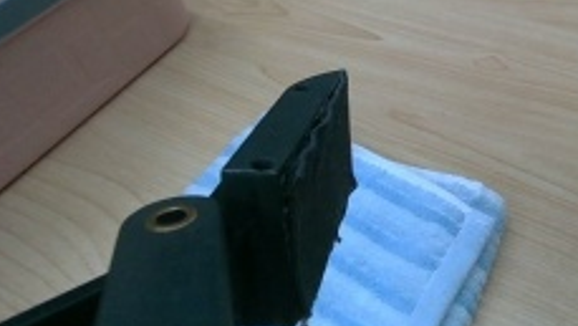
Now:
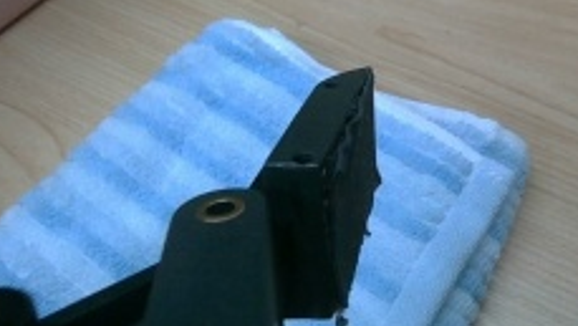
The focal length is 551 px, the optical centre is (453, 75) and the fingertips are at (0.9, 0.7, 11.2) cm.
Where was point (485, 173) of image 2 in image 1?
[474, 220]
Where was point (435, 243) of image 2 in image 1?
[440, 271]
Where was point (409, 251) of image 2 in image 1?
[422, 277]
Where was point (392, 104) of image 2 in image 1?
[404, 171]
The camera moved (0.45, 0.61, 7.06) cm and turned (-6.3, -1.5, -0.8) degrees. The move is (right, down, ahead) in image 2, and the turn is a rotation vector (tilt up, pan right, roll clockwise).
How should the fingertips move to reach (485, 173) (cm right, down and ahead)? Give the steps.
Match in image 1: (474, 220)
Lens distortion: small, but there's too little parallax to triangulate reliably
Depth ≈ 16.7 cm
Right of the camera = (x - centre x) × depth / focal length = (485 - 453) × 16.7 / 551 = 1.0 cm
Down from the camera = (y - centre y) × depth / focal length = (173 - 75) × 16.7 / 551 = 3.0 cm
Offset = (right, down, depth) - fingertips = (1.0, 3.0, 16.7) - (0.9, 0.7, 11.2) = (0.1, 2.3, 5.5) cm
Between the fingers? no
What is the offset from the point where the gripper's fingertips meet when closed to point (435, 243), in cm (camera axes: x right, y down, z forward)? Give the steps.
Match in image 1: (440, 271)
Lens distortion: small
With the camera's turn undone = (440, 271) rotated by (6.3, 1.5, 0.8) degrees = (452, 205)
Parallax in y = 205 - 243 = -38 px
Pixels from centre = 205 - 75 = 130 px
Depth = (focal length × move down - pixels from centre × move ahead) / parallax = (551 × 0.61 - 130 × 7.06) / (-38) = (336.11 - 917.8) / (-38) = -581.69 / (-38) = 15.3 cm
Right of the camera = (x - centre x) × depth / focal length = (435 - 453) × 15.3 / 551 = -0.5 cm
Down from the camera = (y - centre y) × depth / focal length = (243 - 75) × 15.3 / 551 = 4.7 cm
Offset = (right, down, depth) - fingertips = (-0.5, 4.7, 15.3) - (0.9, 0.7, 11.2) = (-1.4, 4.0, 4.1) cm
Between the fingers? no
